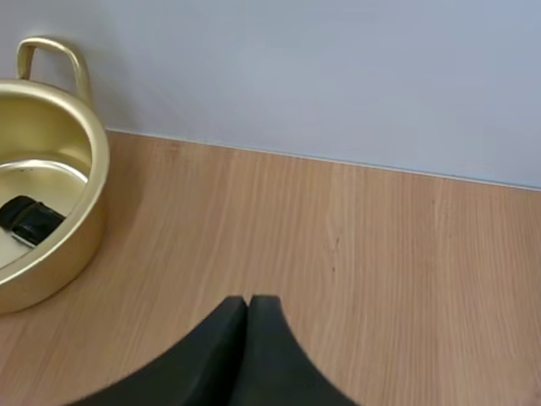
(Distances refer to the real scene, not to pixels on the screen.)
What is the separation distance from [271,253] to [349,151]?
0.104 m

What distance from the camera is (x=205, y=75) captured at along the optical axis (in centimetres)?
32.9

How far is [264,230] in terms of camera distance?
0.346 metres

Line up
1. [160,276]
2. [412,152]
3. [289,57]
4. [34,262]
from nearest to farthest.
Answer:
1. [34,262]
2. [289,57]
3. [160,276]
4. [412,152]

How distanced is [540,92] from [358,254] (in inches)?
6.34

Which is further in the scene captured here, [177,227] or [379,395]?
[177,227]

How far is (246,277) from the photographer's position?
325 millimetres

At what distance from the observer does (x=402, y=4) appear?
0.832 ft

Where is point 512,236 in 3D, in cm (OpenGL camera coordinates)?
(18.2, -2.5, -34.0)

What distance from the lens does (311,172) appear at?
0.375 m

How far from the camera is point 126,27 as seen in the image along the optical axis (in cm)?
30.6

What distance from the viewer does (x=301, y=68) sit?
30.7cm

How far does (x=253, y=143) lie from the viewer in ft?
1.254

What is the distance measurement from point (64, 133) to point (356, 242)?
22.5 cm

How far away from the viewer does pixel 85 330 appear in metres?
0.307

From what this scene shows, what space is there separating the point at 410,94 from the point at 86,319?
258 mm

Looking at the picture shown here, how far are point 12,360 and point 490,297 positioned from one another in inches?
12.17

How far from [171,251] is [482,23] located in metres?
0.247

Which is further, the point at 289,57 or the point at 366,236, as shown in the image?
the point at 366,236

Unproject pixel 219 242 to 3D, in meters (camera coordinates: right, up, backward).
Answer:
(-0.036, -0.028, -0.341)

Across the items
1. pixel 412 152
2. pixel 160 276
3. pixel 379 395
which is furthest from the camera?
pixel 412 152

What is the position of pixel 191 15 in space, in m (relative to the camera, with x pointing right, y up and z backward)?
(-0.048, 0.116, -0.287)

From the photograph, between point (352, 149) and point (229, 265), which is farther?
point (352, 149)
